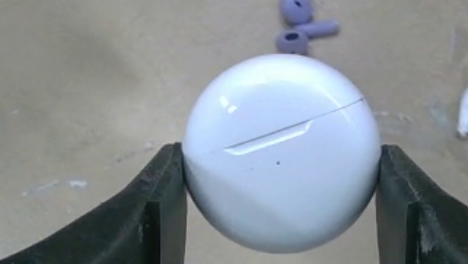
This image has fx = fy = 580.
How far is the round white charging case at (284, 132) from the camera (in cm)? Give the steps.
Actual size ≈ 4.7 cm
Endpoints: (264, 251), (297, 56)
Size in the image = sqrt((297 - 264)^2 + (251 - 56)^2) = 198 px
Depth = focal length * actual size / size in the image = 580 * 4.7 / 198 = 13.8 cm
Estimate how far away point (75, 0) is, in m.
0.295
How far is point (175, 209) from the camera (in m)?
0.113
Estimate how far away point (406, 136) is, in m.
0.272
